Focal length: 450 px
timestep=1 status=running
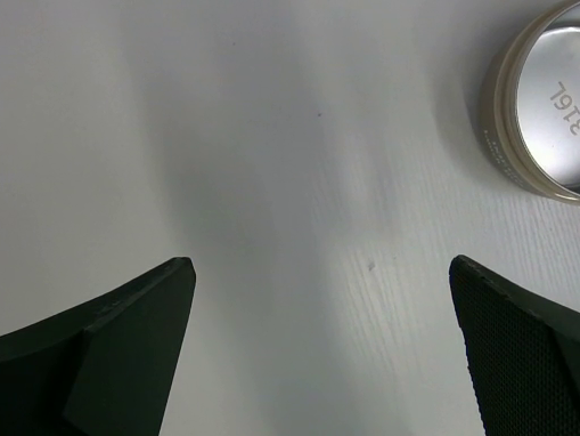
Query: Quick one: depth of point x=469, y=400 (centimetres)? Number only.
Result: 30.2
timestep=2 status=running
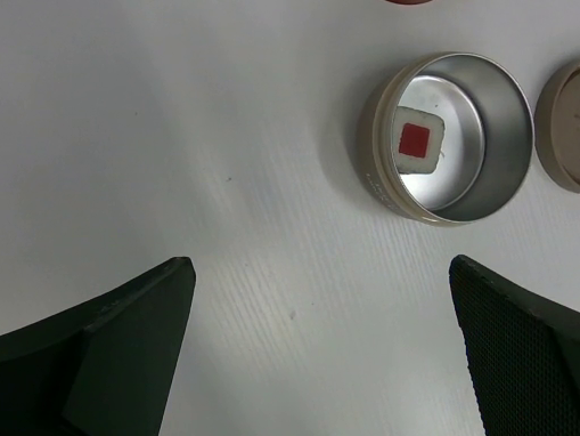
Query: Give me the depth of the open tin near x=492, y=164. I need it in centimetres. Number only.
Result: 33.1
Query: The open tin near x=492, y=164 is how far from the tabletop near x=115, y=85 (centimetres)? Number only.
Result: 27.0
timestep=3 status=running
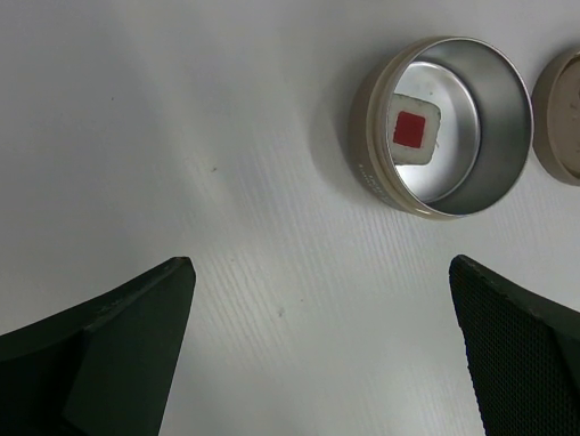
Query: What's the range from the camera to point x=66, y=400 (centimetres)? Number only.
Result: 8.1
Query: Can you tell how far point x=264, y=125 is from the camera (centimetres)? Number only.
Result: 28.4
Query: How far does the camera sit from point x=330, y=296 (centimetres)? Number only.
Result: 31.0
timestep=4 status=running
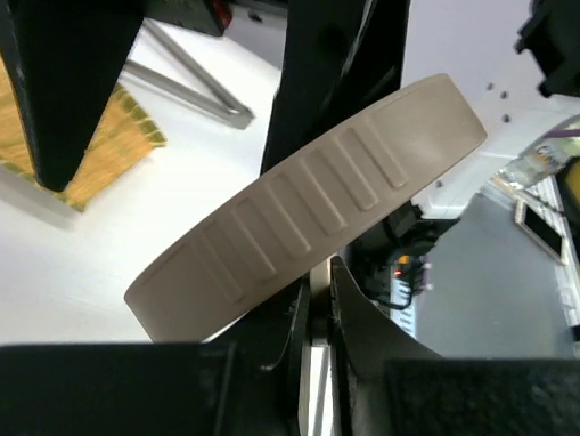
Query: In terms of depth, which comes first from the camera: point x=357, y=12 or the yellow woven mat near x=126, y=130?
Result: point x=357, y=12
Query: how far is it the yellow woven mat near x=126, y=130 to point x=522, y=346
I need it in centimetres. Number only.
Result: 65.7
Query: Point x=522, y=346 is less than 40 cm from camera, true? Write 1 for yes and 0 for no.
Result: 0
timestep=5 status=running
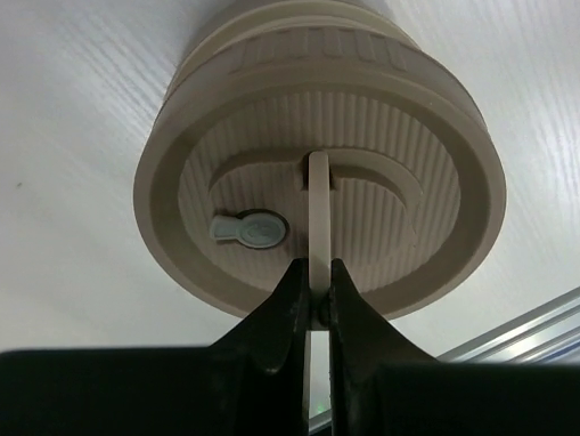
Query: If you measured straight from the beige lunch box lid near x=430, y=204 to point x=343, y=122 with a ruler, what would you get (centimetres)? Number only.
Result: 4.0
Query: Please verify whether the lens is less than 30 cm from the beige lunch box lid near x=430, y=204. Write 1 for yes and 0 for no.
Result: 1
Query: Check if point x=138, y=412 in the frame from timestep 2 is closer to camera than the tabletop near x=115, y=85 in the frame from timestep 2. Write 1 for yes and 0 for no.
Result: 1
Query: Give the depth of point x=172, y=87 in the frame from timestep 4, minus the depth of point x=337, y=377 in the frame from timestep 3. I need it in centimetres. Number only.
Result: 23.9
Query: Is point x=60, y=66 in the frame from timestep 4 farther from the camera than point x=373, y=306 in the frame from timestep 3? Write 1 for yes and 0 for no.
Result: 0
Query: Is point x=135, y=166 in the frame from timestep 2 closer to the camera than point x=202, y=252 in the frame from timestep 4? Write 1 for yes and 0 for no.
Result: 0
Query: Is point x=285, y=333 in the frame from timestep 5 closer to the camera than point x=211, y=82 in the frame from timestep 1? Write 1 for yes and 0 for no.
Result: 1
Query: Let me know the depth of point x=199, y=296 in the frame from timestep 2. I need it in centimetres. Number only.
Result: 29.8
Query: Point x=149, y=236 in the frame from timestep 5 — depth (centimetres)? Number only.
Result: 14.8
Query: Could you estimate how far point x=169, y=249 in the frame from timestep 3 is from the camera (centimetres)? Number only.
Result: 27.7
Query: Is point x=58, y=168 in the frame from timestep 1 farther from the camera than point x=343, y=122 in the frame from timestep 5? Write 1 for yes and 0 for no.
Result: 1
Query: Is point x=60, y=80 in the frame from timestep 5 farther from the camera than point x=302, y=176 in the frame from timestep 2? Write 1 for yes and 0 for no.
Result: 0
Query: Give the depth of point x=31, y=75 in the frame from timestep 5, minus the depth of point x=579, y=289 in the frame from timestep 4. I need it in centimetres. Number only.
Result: -66.7
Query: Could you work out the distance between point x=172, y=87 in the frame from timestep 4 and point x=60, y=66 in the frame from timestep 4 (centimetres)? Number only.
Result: 42.3
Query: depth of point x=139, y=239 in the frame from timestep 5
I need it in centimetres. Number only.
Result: 25.5
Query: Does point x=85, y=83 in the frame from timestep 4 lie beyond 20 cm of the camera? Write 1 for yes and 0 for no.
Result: 0
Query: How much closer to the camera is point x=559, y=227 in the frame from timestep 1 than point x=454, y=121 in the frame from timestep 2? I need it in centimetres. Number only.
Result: 4.5
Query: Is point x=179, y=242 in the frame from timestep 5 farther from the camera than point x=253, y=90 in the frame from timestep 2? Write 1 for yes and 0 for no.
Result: 0
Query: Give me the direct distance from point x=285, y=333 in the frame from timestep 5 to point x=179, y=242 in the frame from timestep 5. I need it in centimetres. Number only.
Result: 8.2
